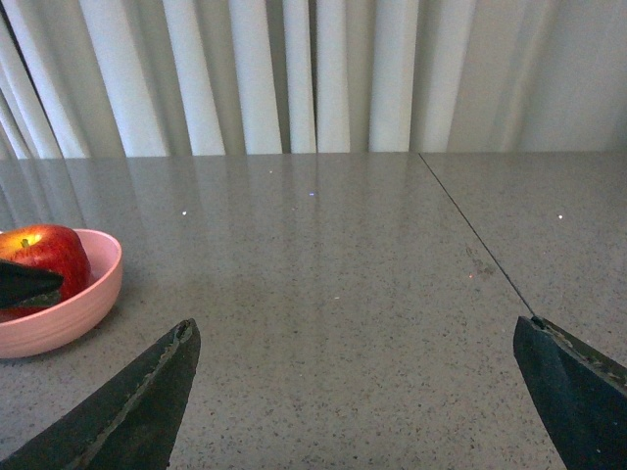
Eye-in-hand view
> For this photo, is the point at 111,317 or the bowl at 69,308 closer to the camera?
bowl at 69,308
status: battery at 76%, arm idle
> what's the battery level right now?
76%
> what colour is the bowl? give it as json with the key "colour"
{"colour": "pink"}
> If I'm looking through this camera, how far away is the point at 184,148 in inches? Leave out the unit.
29
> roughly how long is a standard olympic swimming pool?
50 metres
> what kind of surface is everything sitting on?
a speckled grey tabletop
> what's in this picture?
a bowl with a red and yellow apple and something dark in it sits at the left of a speckled grey tabletop, with pale vertical folds behind and dark gripper fingers at the bottom corners.
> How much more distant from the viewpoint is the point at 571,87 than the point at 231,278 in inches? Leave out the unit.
12
